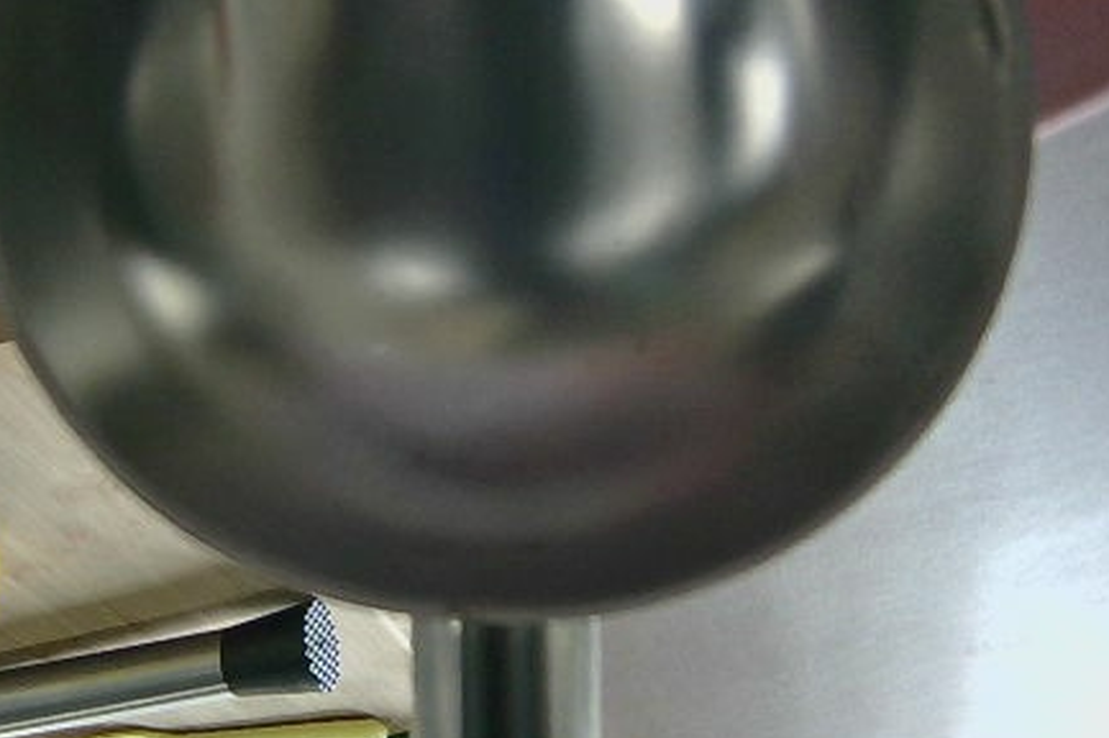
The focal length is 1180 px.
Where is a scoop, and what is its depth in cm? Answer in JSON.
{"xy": [500, 106], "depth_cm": 10.5}
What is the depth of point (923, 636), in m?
0.535
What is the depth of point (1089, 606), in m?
0.520
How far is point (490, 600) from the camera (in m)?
0.109
